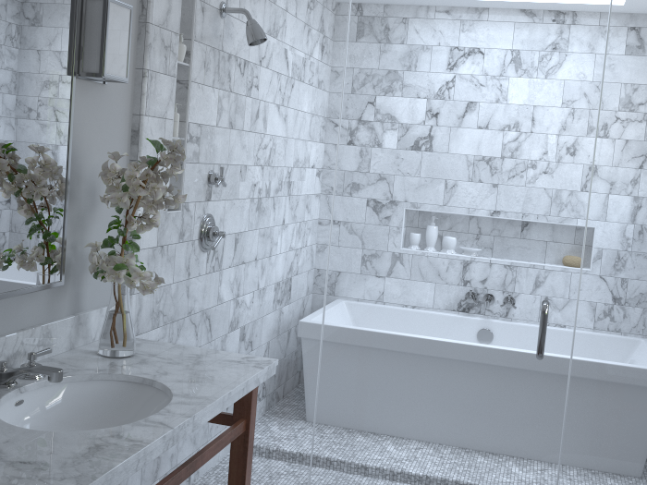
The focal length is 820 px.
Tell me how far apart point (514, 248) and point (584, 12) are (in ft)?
7.80

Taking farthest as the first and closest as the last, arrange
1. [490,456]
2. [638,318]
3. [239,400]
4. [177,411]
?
[638,318], [490,456], [239,400], [177,411]

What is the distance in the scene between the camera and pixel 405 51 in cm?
755

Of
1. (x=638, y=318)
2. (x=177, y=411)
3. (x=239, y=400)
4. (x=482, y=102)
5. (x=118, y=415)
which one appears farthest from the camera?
(x=482, y=102)

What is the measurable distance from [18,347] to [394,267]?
4611mm

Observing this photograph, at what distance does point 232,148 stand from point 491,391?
8.68 feet

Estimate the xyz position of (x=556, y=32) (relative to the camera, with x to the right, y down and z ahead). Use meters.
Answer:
(2.10, -1.89, 7.33)

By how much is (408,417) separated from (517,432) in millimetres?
742

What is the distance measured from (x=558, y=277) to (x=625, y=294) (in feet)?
1.74

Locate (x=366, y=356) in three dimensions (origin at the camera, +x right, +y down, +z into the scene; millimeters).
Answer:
(309, 814, 5881)

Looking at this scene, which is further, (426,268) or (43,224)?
(426,268)

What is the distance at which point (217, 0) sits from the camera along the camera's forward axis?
674 centimetres

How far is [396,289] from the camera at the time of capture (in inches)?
264

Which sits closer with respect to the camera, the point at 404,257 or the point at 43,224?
the point at 43,224

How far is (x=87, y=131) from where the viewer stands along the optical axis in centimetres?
266

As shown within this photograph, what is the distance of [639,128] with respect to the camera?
272 inches

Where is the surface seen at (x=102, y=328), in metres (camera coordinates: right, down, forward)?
(-0.71, 0.27, 2.64)

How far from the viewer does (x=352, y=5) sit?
789 centimetres

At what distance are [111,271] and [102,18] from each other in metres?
0.78

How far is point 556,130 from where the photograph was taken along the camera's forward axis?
22.8 feet

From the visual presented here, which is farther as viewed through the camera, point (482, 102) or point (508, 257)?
point (482, 102)

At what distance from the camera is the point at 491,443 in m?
5.54

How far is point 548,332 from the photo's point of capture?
6.32 meters
